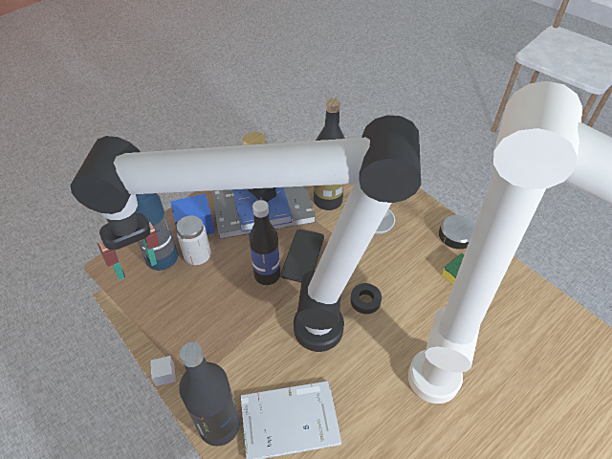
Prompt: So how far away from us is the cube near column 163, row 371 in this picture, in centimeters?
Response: I'd estimate 95.0 centimetres.

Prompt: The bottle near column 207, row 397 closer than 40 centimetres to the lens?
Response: No

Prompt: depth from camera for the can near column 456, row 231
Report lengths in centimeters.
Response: About 117.5 centimetres.

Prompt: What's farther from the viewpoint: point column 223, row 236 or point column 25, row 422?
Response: Point column 25, row 422 lies farther out.

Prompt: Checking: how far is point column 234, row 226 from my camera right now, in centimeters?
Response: Estimated at 120.1 centimetres.

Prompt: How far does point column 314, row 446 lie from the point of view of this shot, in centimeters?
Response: Approximately 88.9 centimetres.

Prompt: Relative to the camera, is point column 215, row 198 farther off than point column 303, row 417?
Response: Yes

